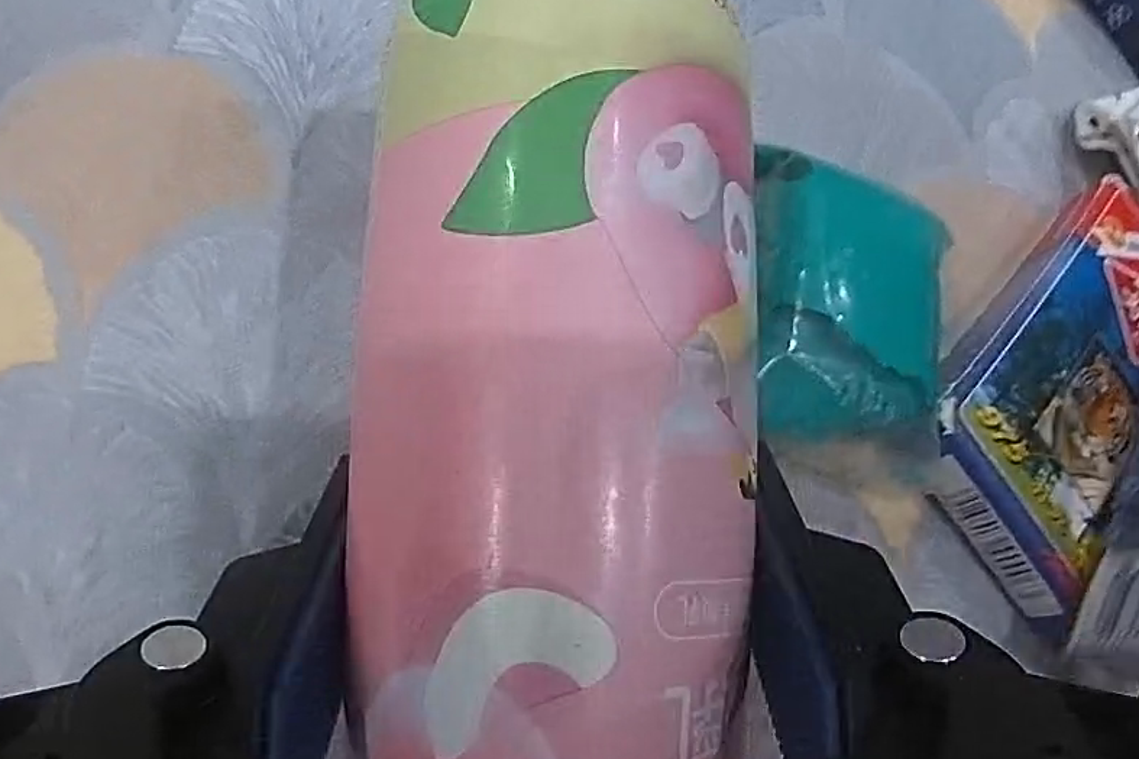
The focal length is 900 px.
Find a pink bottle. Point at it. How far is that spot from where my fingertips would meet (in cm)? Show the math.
Where the fingertips would meet: at (557, 486), depth ≈ 13.1 cm
Pink bottle: at (553, 435), depth ≈ 8.4 cm
Forward = object depth − fingertip depth = 8.4 − 13.1 = -4.7 cm
Right of the fingertips ≈ 0.0 cm
Down from the fingertips ≈ -1.7 cm
Distance = √(forward² + right² + down²) = √((-4.7)² + 0.0² + (-1.7)²) = 5.0 cm
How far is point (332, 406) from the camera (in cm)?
13.4
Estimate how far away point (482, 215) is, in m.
0.09
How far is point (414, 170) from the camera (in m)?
0.10
